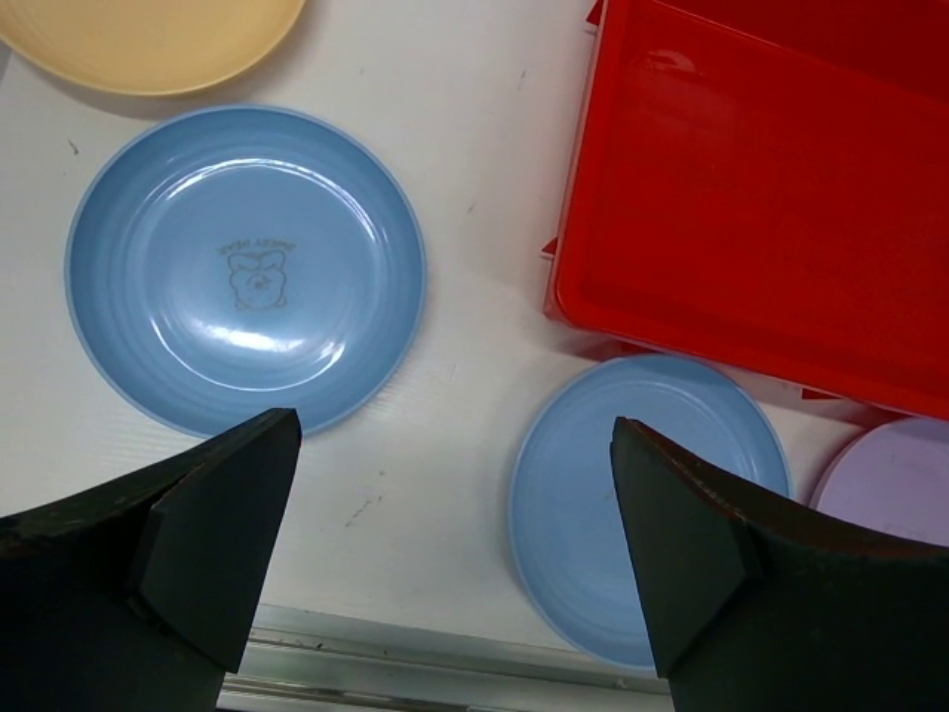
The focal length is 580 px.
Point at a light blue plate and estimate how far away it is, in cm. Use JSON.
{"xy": [245, 255], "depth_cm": 35.4}
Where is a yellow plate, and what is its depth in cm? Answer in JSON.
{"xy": [146, 48], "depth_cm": 35.1}
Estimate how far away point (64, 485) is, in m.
0.327
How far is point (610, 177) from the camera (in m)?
0.409
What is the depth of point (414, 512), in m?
0.364
